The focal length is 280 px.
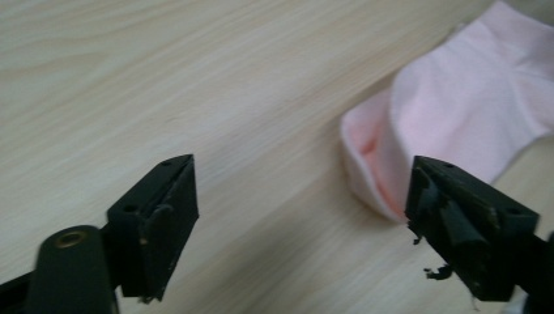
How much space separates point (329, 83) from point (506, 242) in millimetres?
134

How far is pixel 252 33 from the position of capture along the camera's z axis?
0.18m

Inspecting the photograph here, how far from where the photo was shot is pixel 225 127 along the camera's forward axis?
0.16 metres

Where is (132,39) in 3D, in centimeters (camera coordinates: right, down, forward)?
(-8.8, -7.1, 17.1)

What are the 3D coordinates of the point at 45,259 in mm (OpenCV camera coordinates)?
(-46, 20, 55)

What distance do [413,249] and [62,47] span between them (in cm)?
22.4

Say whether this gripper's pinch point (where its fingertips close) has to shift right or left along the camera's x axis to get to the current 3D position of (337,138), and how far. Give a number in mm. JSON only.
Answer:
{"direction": "right", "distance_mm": 25}

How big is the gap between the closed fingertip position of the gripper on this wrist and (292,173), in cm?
3.9

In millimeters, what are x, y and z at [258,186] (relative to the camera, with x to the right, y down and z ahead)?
(-10, 15, 147)

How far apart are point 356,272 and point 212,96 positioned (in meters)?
0.12

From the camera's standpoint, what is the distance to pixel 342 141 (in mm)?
149

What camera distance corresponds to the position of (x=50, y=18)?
16.9 centimetres

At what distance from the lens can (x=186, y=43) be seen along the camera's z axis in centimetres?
17.5

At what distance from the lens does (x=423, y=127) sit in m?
0.17

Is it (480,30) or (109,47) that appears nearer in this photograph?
(109,47)

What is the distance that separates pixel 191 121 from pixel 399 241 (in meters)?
0.13

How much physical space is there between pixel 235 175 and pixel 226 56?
0.08 m

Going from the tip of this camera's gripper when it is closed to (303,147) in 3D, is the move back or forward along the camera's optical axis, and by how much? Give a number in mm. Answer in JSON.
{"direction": "forward", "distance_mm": 46}

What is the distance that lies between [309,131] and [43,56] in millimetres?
156

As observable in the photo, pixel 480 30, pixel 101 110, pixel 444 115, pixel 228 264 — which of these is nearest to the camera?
pixel 228 264

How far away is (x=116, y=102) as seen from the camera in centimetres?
15.5

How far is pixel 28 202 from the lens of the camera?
0.13 metres

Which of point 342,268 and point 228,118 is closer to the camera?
point 342,268

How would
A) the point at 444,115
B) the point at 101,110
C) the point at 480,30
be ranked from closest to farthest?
the point at 101,110 → the point at 444,115 → the point at 480,30

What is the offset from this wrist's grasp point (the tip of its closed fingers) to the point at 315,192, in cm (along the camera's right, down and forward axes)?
(1.1, 1.1, 3.7)

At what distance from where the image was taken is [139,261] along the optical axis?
0.06 meters

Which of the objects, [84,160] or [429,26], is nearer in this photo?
[84,160]
